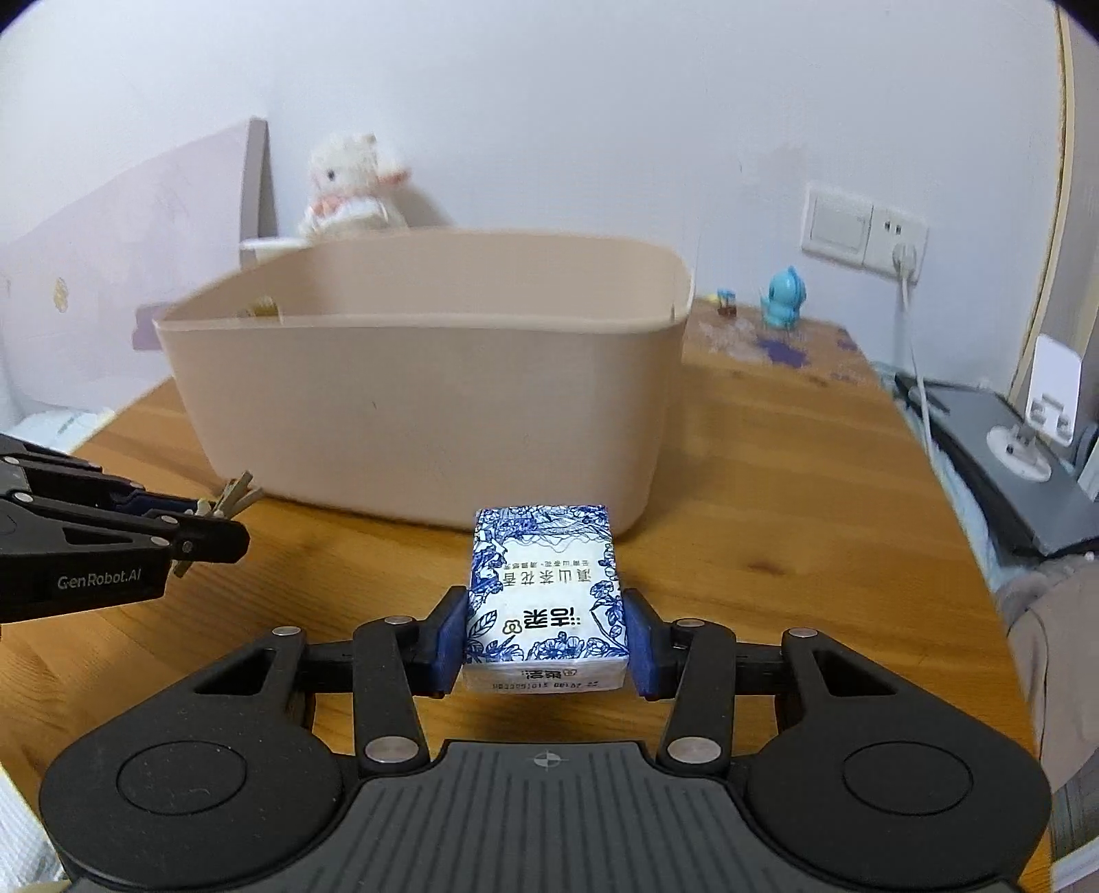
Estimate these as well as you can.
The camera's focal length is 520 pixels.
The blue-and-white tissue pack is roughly 4 centimetres across.
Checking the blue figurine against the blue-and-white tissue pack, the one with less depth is the blue-and-white tissue pack.
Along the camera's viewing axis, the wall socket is 48 centimetres out.
